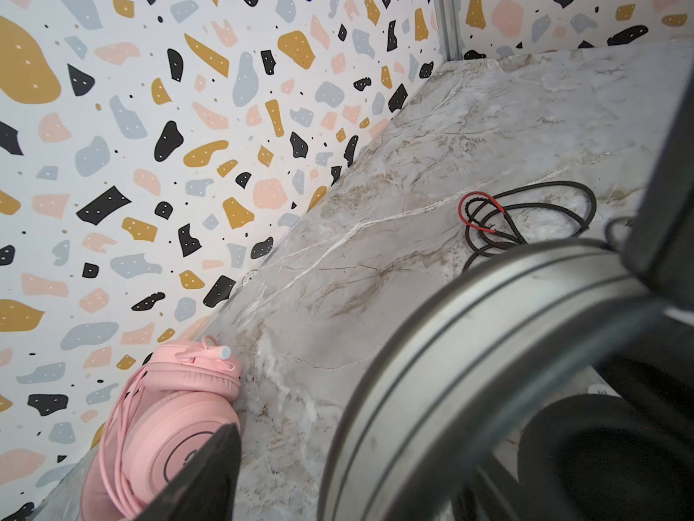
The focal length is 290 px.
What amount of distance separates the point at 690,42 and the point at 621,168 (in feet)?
0.738

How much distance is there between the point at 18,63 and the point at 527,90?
0.626 m

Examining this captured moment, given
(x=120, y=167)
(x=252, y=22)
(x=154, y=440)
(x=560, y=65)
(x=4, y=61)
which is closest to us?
(x=154, y=440)

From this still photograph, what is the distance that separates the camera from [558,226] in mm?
313

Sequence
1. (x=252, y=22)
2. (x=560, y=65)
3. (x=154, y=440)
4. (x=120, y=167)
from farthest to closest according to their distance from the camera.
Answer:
(x=560, y=65) → (x=252, y=22) → (x=120, y=167) → (x=154, y=440)

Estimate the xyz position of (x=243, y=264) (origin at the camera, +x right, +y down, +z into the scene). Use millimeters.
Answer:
(-182, 8, 508)

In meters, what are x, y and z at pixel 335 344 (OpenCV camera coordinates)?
(-0.014, 0.094, 0.341)

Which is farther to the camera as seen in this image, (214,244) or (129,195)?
(214,244)

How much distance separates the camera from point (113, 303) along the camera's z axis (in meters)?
0.396

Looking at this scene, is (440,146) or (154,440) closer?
(154,440)

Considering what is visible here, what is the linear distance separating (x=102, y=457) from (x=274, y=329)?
203mm

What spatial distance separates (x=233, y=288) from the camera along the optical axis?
50.7 cm

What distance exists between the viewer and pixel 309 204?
0.559 meters

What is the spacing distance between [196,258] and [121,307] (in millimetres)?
115

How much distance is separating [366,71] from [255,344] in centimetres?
48.7

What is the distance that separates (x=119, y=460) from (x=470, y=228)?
42.8 cm

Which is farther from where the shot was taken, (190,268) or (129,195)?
(190,268)

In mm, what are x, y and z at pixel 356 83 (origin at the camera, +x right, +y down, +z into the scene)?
(16, -298, 544)

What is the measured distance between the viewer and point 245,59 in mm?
416

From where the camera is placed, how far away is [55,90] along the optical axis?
30.8cm

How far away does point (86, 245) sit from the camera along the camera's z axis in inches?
14.15

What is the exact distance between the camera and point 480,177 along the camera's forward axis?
40.0cm

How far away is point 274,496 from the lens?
0.889 feet
